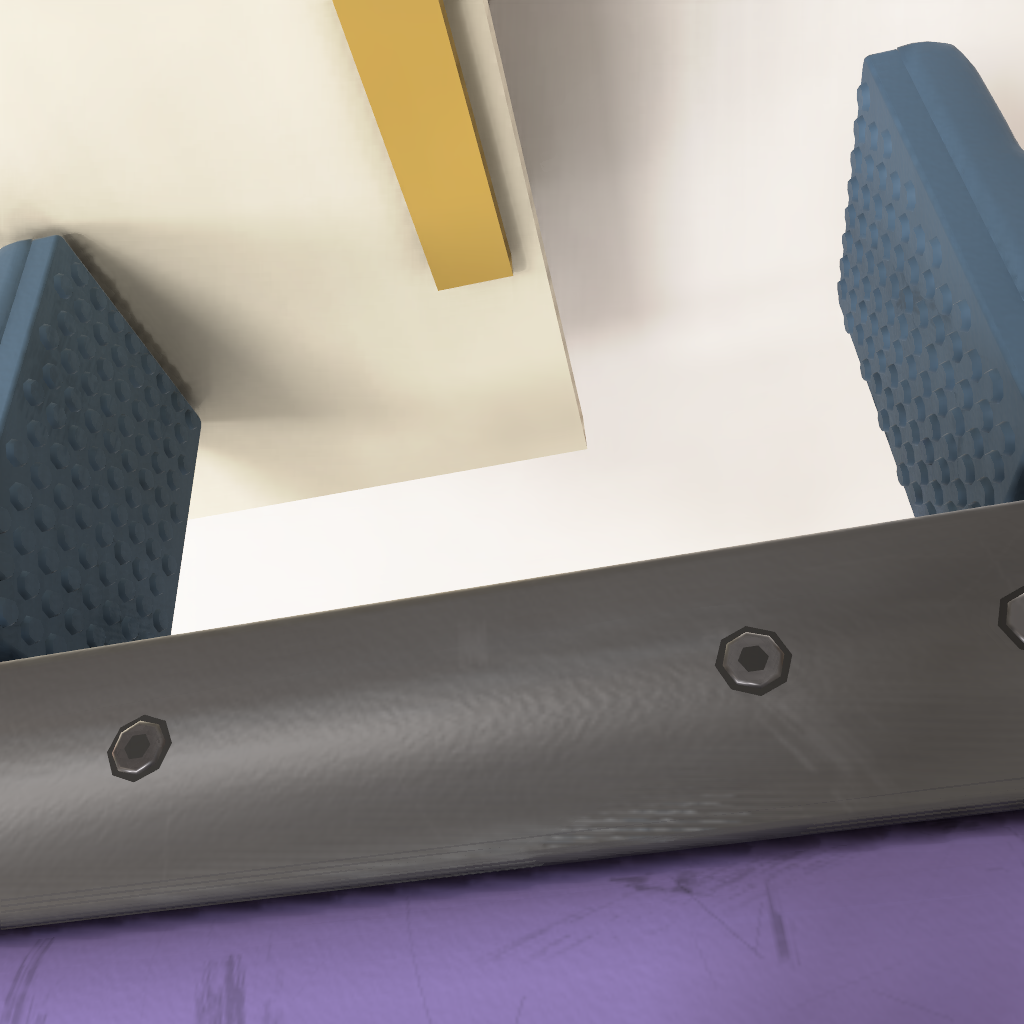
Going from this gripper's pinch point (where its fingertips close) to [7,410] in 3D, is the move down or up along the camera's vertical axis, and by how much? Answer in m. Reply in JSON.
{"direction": "down", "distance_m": 0.021}

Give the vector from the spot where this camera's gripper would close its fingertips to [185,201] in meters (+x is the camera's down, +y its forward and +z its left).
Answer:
(-0.006, -0.009, 0.035)

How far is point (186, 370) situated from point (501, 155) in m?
0.06

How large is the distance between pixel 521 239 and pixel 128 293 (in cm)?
5.3

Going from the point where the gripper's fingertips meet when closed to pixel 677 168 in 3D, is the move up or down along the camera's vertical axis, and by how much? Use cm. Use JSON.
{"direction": "up", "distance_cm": 2.6}

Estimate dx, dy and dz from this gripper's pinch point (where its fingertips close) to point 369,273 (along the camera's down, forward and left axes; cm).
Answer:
(0.0, 0.2, 1.4)

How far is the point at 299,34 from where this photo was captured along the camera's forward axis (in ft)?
0.33

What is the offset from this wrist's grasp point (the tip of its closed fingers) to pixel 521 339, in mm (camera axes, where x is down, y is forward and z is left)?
(7, 14, -6)

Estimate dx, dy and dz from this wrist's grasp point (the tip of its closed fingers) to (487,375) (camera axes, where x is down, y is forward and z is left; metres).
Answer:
(0.011, 0.020, -0.001)

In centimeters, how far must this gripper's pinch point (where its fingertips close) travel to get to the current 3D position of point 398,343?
1.9

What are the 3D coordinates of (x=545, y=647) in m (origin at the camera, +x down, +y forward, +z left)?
(0.009, 0.067, -0.002)

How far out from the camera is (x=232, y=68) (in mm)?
104

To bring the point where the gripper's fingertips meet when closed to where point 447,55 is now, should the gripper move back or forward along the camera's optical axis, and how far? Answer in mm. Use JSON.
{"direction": "back", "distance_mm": 27}

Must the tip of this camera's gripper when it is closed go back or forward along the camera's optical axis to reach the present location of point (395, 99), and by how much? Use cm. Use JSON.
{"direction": "back", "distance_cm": 2.3}

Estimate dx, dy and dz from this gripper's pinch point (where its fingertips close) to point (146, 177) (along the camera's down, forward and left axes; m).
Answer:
(-0.008, -0.013, 0.039)

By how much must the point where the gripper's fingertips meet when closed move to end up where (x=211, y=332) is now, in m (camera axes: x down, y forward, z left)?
(0.007, 0.009, 0.038)

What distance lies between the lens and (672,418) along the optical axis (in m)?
0.22

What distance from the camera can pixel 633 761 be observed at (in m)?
0.06

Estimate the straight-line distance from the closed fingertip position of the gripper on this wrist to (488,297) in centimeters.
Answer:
0.8

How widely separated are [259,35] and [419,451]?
2.89 inches
